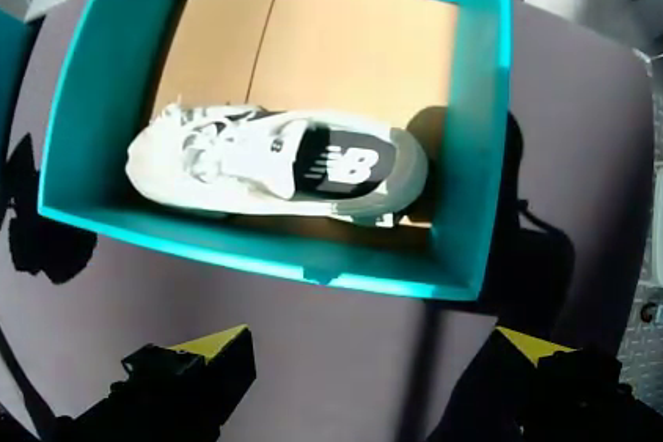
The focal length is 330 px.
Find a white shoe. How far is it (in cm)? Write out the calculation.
Pixel: (222, 159)
Endpoints: (272, 215), (281, 111)
Span in pixels = √((281 - 272)² + (215 - 111)²) = 104 px
Actual span ≈ 7.5 cm
Distance from the camera = focal length × actual span / span in pixels = 330 × 7.5 / 104 = 23.8 cm
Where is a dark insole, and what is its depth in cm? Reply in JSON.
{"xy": [341, 164], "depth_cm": 27.8}
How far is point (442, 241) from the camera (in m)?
0.28
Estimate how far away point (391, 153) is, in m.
0.27
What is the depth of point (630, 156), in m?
0.34
